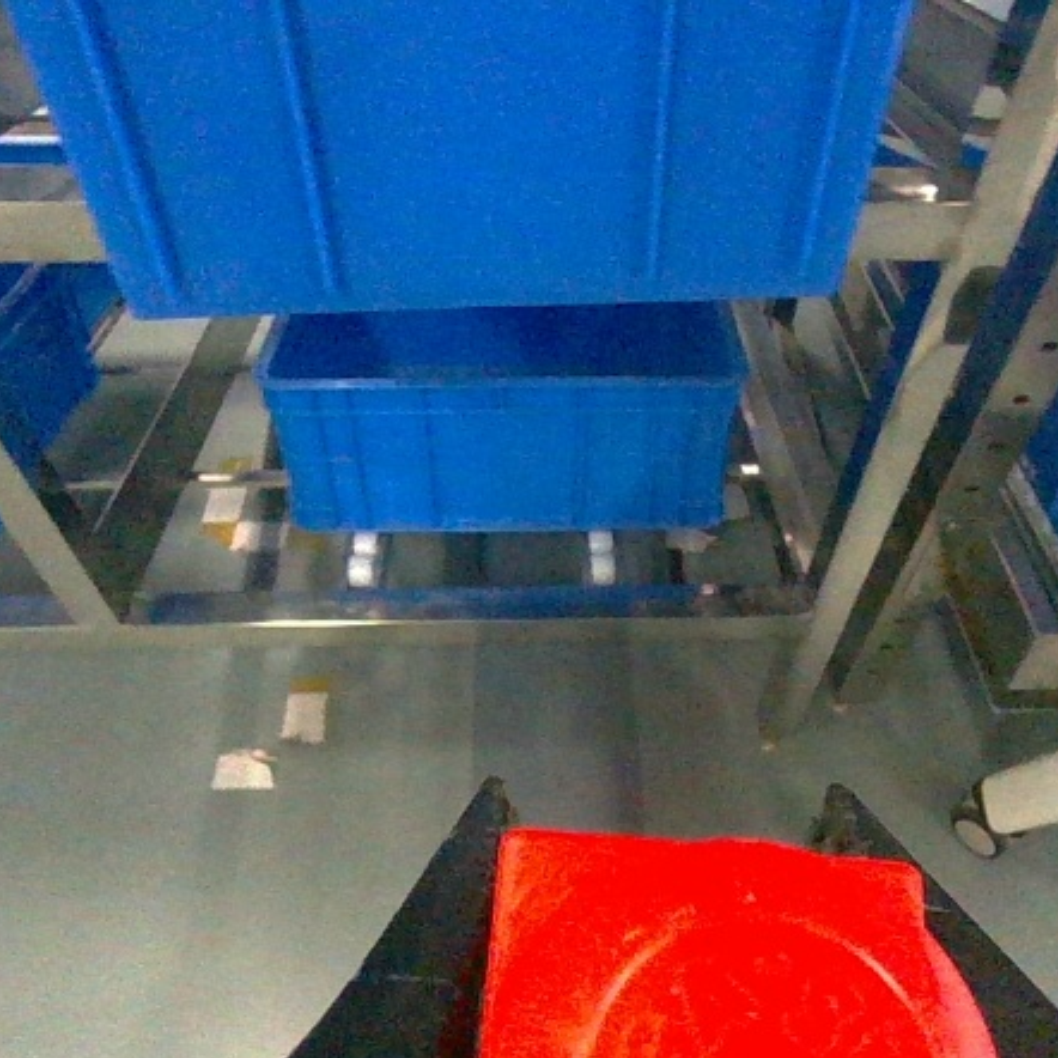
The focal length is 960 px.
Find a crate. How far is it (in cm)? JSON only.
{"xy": [587, 424], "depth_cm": 84.9}
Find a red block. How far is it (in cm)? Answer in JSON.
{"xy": [740, 994], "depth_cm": 6.3}
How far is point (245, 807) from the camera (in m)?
1.041
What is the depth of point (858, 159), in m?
0.377
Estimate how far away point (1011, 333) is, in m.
0.677
